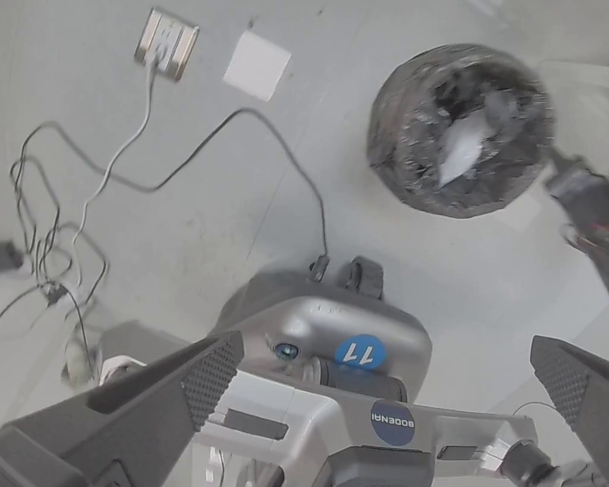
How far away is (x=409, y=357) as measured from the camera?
621 mm

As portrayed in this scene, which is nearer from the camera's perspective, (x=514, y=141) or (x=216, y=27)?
(x=514, y=141)

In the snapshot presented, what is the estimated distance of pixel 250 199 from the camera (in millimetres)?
713

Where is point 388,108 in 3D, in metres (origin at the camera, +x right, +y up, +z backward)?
(0.105, 0.174, -0.363)

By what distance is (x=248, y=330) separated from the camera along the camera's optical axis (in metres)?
0.618

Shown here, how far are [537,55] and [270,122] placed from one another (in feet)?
1.917

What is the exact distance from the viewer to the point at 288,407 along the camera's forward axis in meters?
0.413

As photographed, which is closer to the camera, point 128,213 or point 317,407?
point 317,407

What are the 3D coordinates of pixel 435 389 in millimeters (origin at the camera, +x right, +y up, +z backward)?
(492, -605, -1130)

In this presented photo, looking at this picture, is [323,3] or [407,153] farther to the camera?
[323,3]

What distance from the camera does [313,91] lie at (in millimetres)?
559

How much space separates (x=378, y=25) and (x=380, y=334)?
0.594 m

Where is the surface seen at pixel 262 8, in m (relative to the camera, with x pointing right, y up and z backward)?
(-0.098, 0.424, -0.478)

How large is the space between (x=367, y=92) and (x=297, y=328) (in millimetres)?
469

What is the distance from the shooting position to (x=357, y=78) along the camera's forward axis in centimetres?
53.3

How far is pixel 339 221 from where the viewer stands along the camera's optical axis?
722 millimetres

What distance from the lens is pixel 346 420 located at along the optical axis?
40.2 cm

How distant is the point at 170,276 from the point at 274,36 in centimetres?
68.3

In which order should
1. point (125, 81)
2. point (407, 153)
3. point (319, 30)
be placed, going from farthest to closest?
point (125, 81) → point (319, 30) → point (407, 153)

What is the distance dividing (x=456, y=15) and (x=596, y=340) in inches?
49.87

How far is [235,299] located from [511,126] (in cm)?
71.5

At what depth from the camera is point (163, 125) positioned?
24.98 inches

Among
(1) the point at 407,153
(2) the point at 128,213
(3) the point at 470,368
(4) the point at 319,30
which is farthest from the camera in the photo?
(3) the point at 470,368
